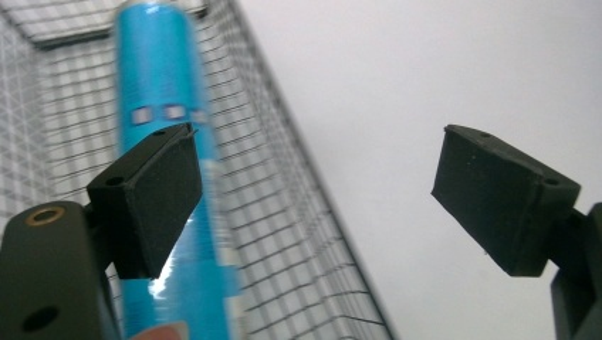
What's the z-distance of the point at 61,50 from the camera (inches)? 9.5 in
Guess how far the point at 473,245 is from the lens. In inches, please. 8.9 in
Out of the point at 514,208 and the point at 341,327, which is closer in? the point at 514,208
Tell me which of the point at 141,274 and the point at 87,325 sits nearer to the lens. the point at 87,325
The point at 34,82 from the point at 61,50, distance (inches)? 1.4 in
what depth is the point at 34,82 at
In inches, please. 8.9 in
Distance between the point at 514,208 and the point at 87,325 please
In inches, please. 3.5 in
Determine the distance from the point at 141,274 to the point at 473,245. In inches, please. 8.9 in
